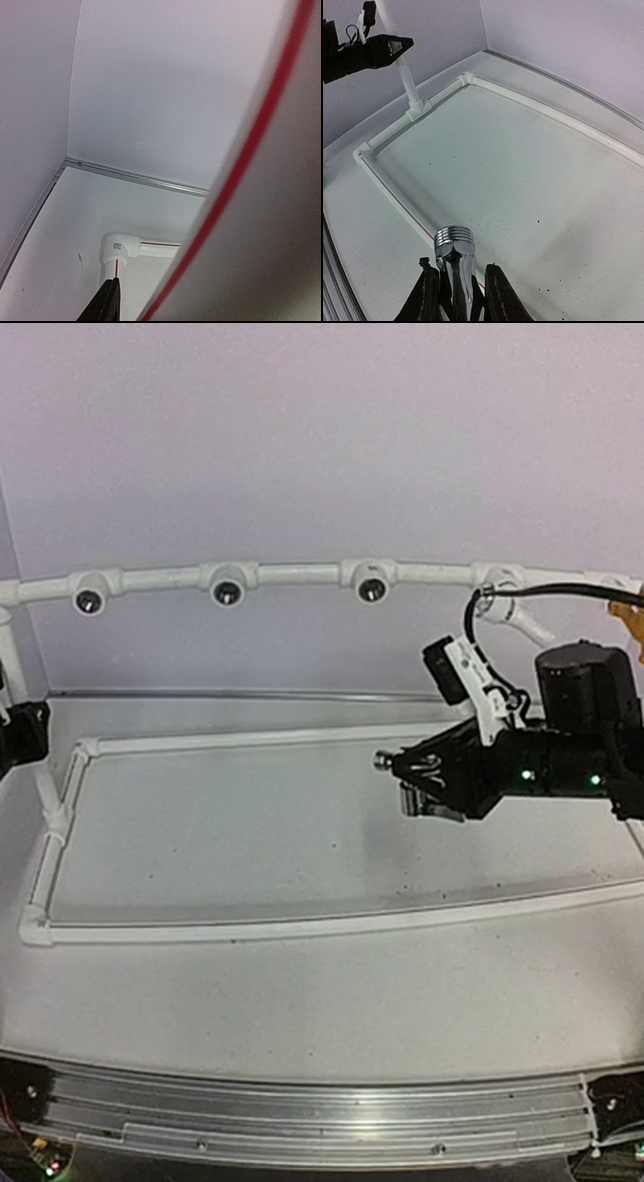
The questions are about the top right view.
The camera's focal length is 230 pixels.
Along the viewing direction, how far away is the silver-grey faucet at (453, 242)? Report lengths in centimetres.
10 centimetres
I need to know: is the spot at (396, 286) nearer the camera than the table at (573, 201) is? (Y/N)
Y
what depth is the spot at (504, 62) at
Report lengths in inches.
28 inches
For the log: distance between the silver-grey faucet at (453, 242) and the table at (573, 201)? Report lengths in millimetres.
352 millimetres
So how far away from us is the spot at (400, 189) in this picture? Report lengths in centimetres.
46 centimetres
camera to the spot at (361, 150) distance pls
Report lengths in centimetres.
53 centimetres
